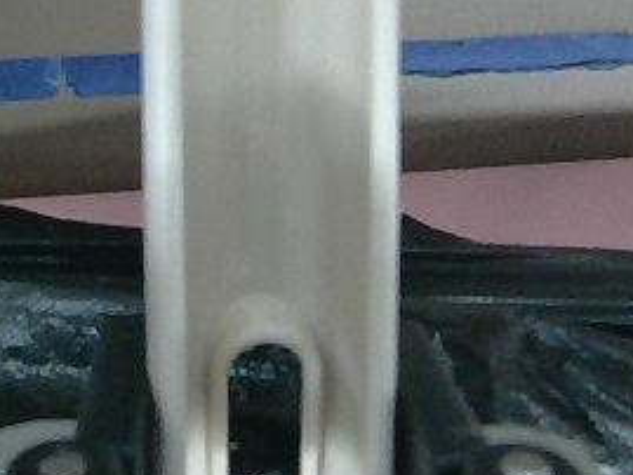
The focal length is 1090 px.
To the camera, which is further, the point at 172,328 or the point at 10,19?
the point at 10,19

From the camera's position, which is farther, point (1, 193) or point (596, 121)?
point (596, 121)

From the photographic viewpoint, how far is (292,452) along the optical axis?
0.497 ft

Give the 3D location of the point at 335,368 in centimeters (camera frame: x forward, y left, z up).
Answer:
(14.3, -0.2, -1.7)

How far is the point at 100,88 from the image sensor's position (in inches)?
8.52

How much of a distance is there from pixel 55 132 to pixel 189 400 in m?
0.09

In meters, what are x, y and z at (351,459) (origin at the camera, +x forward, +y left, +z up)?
(0.144, -0.004, -0.028)

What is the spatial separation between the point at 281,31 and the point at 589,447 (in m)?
0.08

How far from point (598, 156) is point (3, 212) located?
0.429 feet

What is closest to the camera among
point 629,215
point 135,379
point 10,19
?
point 135,379

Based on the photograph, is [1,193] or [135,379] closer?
[135,379]

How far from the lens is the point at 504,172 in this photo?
0.792 feet

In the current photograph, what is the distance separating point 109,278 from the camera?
0.579 feet

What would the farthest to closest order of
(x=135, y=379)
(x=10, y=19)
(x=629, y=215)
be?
(x=629, y=215)
(x=10, y=19)
(x=135, y=379)

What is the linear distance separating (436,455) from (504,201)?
116mm

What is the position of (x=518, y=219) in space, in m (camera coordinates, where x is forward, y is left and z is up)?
(0.223, -0.040, 0.004)

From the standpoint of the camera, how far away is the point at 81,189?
0.739ft

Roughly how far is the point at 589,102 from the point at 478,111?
0.081 feet

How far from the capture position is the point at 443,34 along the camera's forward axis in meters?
0.23

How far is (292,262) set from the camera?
0.465 ft

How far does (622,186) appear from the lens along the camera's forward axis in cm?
23.7

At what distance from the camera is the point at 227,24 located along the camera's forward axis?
0.14 meters

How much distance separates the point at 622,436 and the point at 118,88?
113 mm
